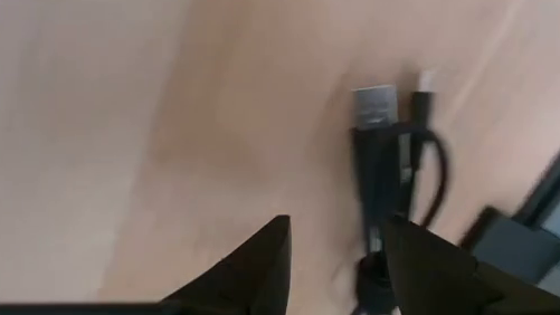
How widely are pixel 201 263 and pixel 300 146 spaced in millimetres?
58

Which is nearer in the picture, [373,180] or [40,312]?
[40,312]

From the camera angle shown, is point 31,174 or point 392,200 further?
point 392,200

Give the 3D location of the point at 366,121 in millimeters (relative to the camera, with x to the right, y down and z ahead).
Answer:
(30, -13, 126)

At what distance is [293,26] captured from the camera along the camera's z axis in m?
0.108

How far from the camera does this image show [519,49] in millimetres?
128

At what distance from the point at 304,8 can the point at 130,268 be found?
10.6 centimetres

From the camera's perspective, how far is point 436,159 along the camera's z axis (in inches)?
5.54

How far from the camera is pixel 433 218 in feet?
0.503

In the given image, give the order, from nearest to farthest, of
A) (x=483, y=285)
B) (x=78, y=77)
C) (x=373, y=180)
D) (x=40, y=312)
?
(x=40, y=312) → (x=483, y=285) → (x=78, y=77) → (x=373, y=180)

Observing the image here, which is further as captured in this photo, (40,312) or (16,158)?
(16,158)

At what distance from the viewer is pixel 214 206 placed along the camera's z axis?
12.9cm

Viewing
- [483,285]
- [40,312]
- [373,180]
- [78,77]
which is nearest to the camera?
[40,312]

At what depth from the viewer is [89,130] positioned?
10.9 cm

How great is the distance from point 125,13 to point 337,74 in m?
0.063

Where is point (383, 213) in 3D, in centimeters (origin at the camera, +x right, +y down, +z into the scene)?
(4.0, 2.2, 13.6)

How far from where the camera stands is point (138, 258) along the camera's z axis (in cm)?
13.1

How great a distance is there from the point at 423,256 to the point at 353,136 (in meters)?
0.059

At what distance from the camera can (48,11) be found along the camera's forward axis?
9.5 cm

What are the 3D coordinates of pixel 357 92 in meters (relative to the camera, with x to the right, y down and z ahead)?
(0.026, -0.022, 0.121)

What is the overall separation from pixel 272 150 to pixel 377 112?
0.039m

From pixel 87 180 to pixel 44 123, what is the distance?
20 millimetres

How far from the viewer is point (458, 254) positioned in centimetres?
7.5
